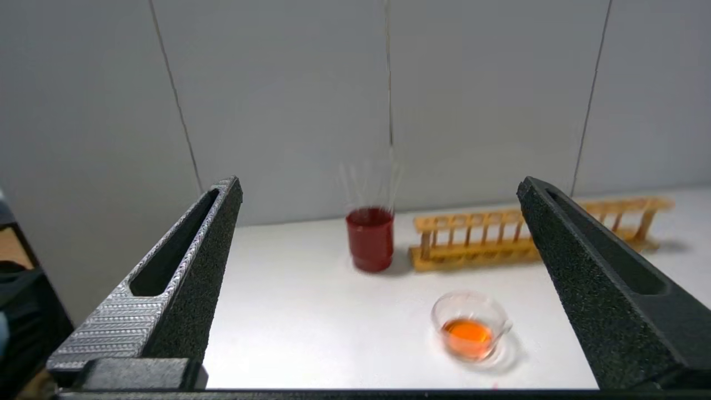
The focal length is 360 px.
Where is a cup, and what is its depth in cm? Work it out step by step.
Pixel: (376, 254)
Endpoints: (369, 207), (369, 271)
Apparent span = 271 − 207 = 64 px
Real span ≈ 11.0 cm
Depth = focal length × real span / apparent span = 360 × 11.0 / 64 = 61.9 cm
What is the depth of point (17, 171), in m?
0.75
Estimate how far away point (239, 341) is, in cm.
48.5
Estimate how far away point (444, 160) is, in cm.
74.7
